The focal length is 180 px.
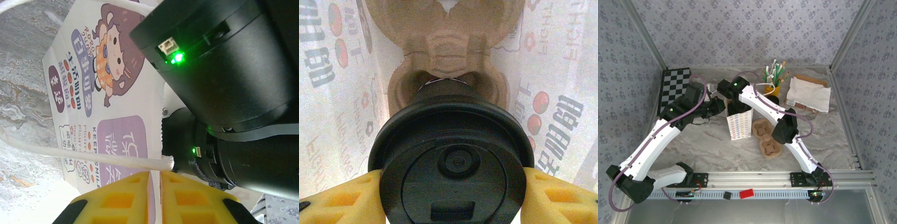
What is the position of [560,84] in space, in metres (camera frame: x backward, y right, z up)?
(-0.112, 0.069, 0.017)

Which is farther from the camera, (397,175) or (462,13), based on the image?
(462,13)

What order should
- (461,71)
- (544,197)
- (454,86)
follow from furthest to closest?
1. (461,71)
2. (454,86)
3. (544,197)

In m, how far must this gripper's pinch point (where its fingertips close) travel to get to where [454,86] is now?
0.058

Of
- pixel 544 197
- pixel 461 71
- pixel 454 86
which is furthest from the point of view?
pixel 461 71

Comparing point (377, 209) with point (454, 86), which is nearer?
point (377, 209)

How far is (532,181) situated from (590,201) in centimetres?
2.0

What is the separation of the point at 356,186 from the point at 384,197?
1.3 cm

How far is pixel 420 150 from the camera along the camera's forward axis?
69 millimetres

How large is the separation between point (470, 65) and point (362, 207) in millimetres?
118

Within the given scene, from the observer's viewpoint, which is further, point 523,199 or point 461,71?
point 461,71

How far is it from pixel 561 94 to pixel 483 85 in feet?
0.193

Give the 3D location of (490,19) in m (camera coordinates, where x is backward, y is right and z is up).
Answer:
(-0.138, 0.031, 0.071)

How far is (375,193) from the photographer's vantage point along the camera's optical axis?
3.03 inches

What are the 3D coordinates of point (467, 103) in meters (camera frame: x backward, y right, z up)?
(-0.077, 0.008, 0.004)

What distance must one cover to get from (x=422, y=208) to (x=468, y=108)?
0.162 feet

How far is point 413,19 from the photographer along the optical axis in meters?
0.133

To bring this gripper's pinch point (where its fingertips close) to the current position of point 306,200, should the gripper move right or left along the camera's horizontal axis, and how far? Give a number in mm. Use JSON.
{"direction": "left", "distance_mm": 52}

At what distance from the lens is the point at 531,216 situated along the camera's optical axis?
7.6 centimetres

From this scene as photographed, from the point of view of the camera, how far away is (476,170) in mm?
76

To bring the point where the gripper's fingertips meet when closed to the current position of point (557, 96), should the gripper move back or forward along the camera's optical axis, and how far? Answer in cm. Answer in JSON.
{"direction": "forward", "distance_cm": 2.0}

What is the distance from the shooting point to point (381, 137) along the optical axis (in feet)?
0.268

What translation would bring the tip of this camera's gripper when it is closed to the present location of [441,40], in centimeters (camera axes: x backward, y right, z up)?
(-4.0, -0.7, 8.8)

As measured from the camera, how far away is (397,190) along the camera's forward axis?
0.250ft

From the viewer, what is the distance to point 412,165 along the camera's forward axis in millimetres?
72

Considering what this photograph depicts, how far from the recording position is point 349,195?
6.9 cm

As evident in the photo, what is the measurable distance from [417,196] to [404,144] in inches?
0.99
